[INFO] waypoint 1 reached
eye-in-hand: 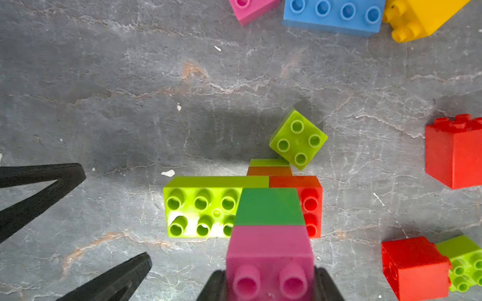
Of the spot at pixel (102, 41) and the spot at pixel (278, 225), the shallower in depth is the spot at pixel (278, 225).
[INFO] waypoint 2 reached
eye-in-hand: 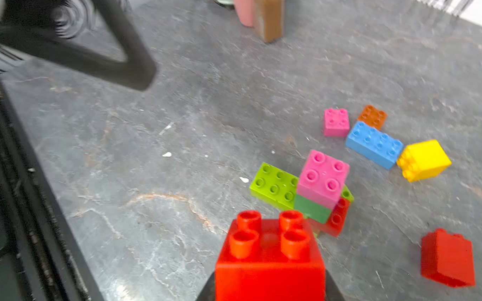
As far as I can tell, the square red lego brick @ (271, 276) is seven centimetres from the camera.
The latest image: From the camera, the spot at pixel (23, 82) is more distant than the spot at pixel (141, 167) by thirteen centimetres.
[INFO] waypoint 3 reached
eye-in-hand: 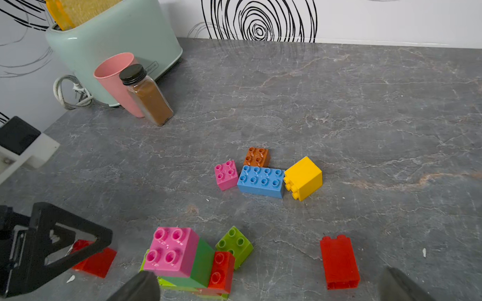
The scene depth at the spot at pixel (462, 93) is thirty-three centimetres.
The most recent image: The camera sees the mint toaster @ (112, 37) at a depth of forty-nine centimetres.
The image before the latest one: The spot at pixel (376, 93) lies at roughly thirty-five centimetres from the camera.
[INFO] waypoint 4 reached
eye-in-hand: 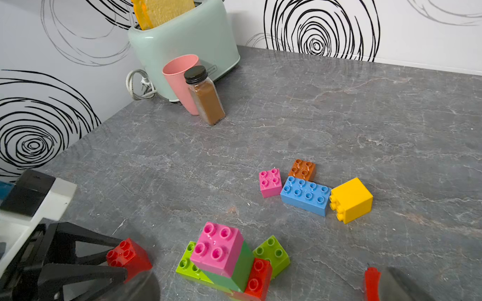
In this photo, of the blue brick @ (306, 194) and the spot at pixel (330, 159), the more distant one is the spot at pixel (330, 159).
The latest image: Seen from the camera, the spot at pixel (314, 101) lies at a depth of forty-seven centimetres.
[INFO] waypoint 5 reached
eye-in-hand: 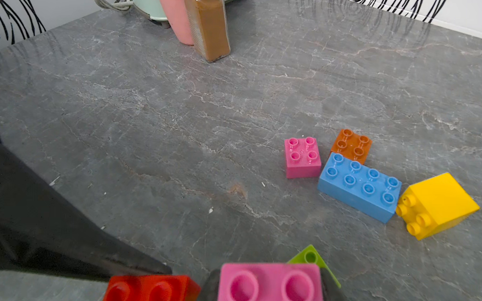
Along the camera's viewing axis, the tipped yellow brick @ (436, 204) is sixteen centimetres out.
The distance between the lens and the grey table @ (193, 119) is twenty-nine centimetres.
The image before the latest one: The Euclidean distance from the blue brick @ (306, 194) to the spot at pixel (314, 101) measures twenty-three centimetres.
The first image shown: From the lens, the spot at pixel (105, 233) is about twenty-four centimetres away.
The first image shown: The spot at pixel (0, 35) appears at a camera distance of twenty centimetres.
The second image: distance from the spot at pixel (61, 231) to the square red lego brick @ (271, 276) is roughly thirty-four centimetres
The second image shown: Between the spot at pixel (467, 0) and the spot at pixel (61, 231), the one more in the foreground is the spot at pixel (61, 231).
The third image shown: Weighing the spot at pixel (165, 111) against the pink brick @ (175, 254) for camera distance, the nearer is the pink brick @ (175, 254).
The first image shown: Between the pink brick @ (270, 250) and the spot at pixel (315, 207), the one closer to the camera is the pink brick @ (270, 250).
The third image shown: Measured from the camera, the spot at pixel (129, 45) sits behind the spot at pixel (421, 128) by twenty centimetres.
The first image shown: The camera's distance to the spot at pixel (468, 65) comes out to sixteen centimetres.
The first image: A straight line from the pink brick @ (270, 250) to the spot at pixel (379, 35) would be sixteen centimetres long.
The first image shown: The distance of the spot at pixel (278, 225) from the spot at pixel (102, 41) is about eighteen centimetres.
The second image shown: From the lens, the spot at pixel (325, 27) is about forty-four centimetres away.
